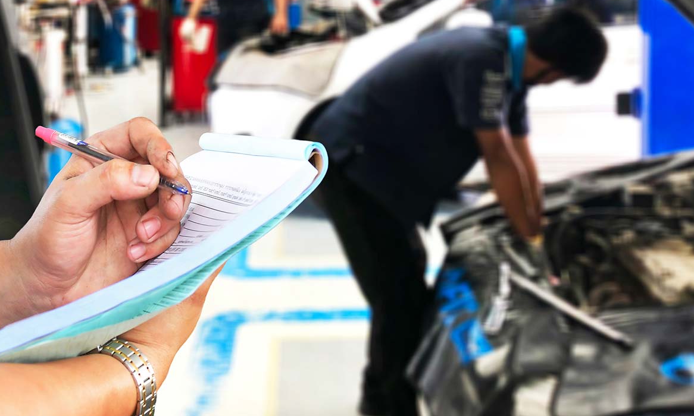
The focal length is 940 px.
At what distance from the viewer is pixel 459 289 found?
2.53 metres

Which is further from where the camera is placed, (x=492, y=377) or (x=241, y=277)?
(x=241, y=277)

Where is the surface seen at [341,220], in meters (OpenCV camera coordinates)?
(-0.02, 0.04, 3.12)

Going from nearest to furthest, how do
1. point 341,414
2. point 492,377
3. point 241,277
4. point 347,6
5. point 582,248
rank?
point 492,377 < point 582,248 < point 341,414 < point 241,277 < point 347,6

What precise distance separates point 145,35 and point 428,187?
11.2 m

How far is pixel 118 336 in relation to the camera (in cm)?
80

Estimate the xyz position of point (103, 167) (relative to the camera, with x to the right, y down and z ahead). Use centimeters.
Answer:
(-22, -4, 82)

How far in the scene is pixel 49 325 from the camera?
2.30 feet

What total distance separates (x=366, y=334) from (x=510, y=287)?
175 centimetres

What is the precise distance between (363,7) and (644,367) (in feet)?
12.6

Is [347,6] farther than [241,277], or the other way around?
[347,6]

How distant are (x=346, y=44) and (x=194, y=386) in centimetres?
249

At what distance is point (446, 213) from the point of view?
5.85 meters

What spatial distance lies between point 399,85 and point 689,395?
152cm

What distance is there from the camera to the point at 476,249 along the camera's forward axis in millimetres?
2760

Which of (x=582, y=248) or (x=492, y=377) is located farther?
(x=582, y=248)

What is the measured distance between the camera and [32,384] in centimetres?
68

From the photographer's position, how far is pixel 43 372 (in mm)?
698

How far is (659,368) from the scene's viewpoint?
1.96 meters

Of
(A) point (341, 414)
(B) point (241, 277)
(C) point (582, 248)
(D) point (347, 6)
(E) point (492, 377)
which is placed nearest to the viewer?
(E) point (492, 377)

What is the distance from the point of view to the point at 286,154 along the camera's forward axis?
0.85 meters

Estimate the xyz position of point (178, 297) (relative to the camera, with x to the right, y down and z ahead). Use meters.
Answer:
(-0.14, 0.07, 0.76)

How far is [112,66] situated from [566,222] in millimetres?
10342
